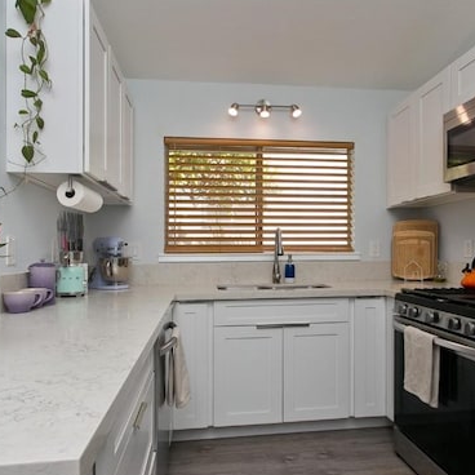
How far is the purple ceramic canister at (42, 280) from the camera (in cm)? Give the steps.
Edges: (43, 260), (43, 305)
Real size ≈ 19.8 cm
Apparent size = 305 - 260 = 45 px
Focal length ≈ 400 px
Depth = focal length × real size / apparent size = 400 × 19.8 / 45 = 176.0 cm
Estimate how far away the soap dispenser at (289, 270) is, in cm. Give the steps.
Edges: (290, 254), (289, 283)
Real size ≈ 21.4 cm
Apparent size = √((290 - 289)² + (283 - 254)²) = 29 px
Depth = focal length × real size / apparent size = 400 × 21.4 / 29 = 295.2 cm
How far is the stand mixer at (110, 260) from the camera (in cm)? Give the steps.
Edges: (110, 236), (110, 289)
Real size ≈ 33.6 cm
Apparent size = 289 - 236 = 53 px
Depth = focal length × real size / apparent size = 400 × 33.6 / 53 = 253.6 cm
